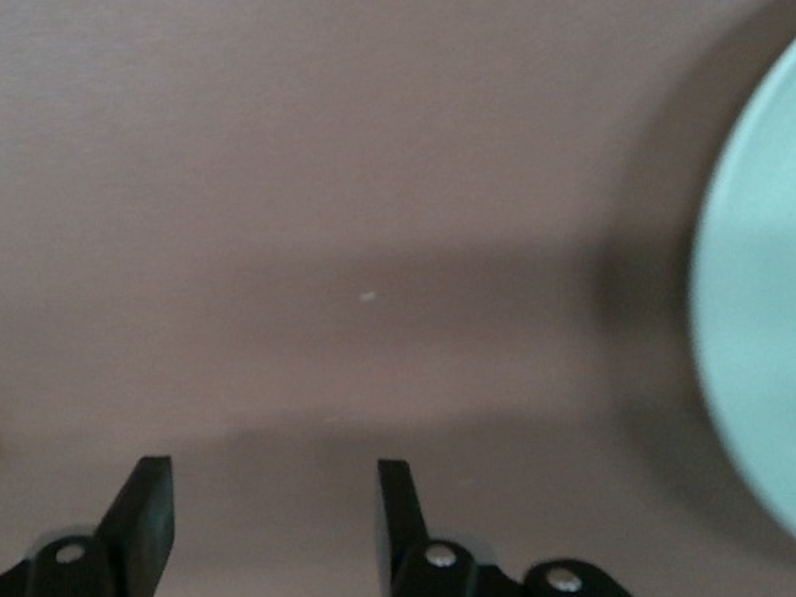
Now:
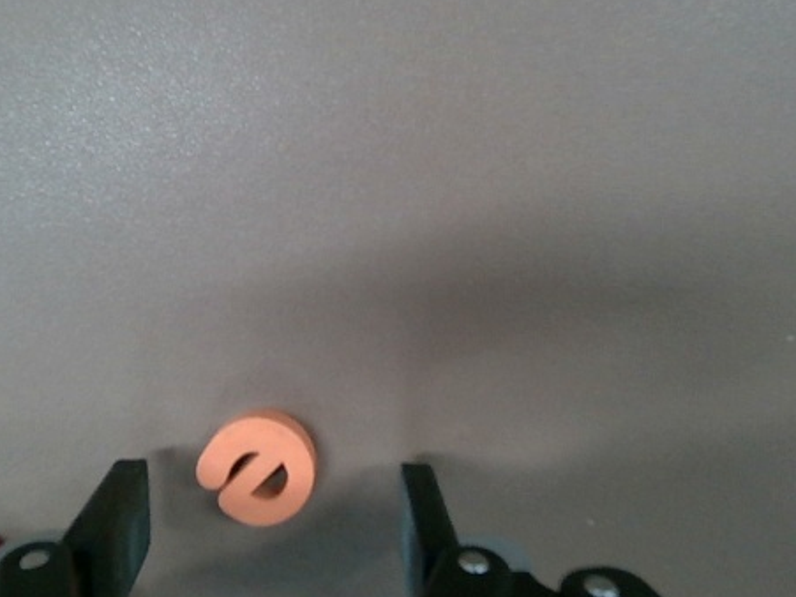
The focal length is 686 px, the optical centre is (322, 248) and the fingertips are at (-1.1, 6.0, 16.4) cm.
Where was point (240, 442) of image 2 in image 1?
out of view
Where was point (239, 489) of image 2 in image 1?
out of view
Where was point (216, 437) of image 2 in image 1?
out of view
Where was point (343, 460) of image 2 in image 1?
[9, 439]
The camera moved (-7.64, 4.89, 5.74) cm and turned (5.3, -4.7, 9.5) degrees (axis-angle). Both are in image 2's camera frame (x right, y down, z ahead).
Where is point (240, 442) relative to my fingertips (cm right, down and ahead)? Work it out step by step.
In image 1: out of view, so can't triangulate
Depth by eye ~ 15.7 cm
Right of the camera = (x - centre x) * depth / focal length = (240 - 322) * 15.7 / 686 = -1.9 cm
Down from the camera = (y - centre y) * depth / focal length = (442 - 248) * 15.7 / 686 = 4.4 cm
Offset = (right, down, depth) - fingertips = (-1.9, 4.4, 15.7) - (-1.1, 6.0, 16.4) = (-0.8, -1.6, -0.7) cm
Between the fingers? maybe
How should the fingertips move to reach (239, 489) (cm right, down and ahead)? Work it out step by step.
In image 1: out of view, so can't triangulate
Depth by eye ~ 15.8 cm
Right of the camera = (x - centre x) * depth / focal length = (239 - 322) * 15.8 / 686 = -1.9 cm
Down from the camera = (y - centre y) * depth / focal length = (489 - 248) * 15.8 / 686 = 5.6 cm
Offset = (right, down, depth) - fingertips = (-1.9, 5.6, 15.8) - (-1.1, 6.0, 16.4) = (-0.8, -0.4, -0.6) cm
Between the fingers? yes
